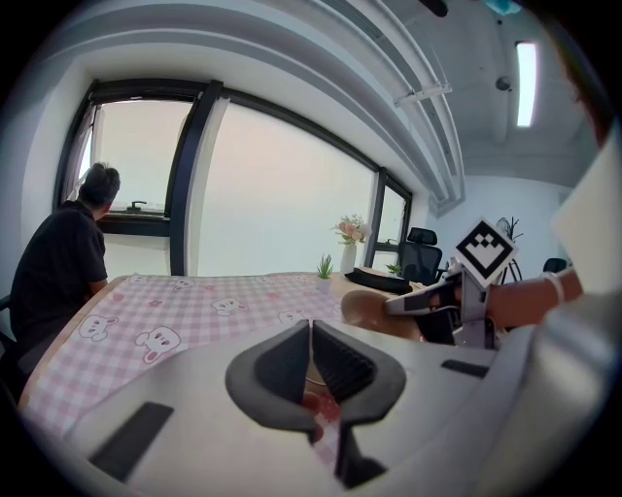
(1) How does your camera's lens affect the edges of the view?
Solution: Fisheye distortion with dark corners
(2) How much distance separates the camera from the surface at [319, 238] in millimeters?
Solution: 1237mm
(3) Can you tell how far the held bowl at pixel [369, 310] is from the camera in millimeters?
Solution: 212mm
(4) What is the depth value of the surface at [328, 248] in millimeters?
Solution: 1322mm
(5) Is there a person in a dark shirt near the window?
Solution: Yes, a person in a dark shirt is on the left, near the window.
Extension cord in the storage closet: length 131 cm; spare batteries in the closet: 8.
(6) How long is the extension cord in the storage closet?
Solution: The extension cord in the storage closet is 131 cm long.
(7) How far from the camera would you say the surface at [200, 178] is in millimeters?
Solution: 690mm
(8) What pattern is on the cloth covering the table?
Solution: Pink and white checks with cartoon faces
